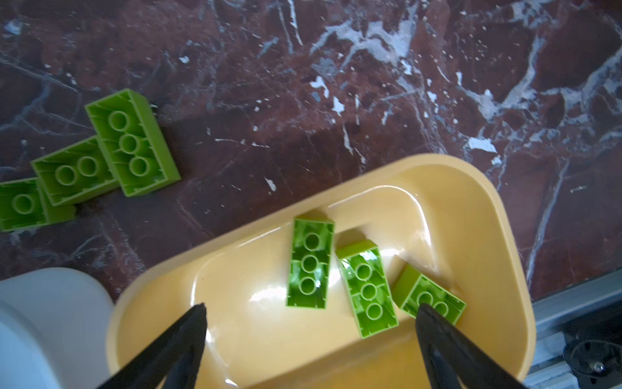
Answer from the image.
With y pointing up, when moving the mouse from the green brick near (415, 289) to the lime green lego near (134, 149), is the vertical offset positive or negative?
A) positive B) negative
A
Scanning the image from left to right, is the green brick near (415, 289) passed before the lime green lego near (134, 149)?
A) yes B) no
B
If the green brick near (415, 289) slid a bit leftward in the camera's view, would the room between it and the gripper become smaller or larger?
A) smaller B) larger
A
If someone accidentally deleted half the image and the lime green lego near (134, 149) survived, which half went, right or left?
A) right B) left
A
